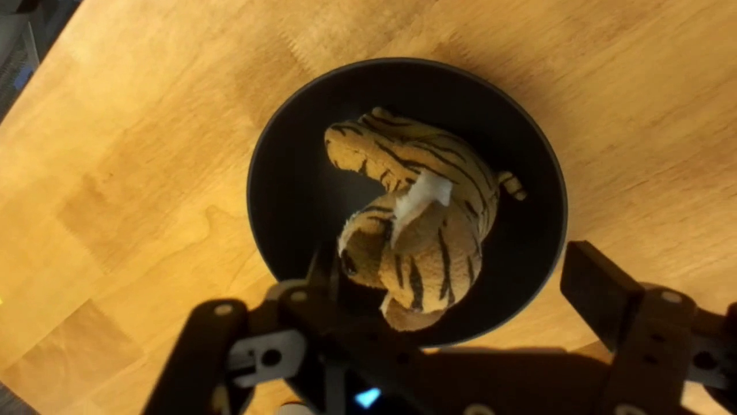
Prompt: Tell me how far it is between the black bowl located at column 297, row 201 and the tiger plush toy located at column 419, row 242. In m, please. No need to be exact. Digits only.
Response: 0.13

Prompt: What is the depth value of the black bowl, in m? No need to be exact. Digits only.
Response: 0.27

